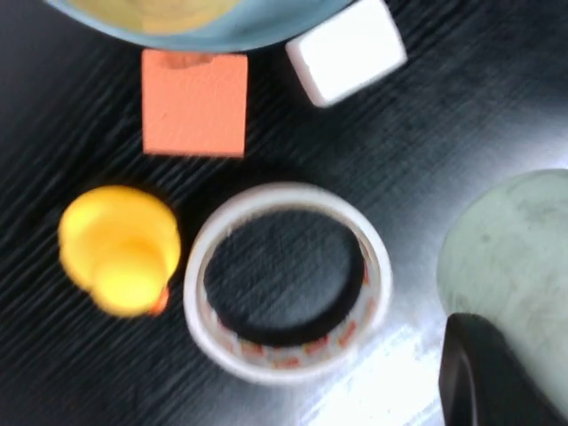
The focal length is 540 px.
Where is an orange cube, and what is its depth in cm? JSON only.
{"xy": [194, 102], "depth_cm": 22.0}
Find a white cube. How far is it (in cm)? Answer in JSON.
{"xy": [348, 49], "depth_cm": 22.7}
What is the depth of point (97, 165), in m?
0.24
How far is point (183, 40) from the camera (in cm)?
21.9
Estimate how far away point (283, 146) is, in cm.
25.3
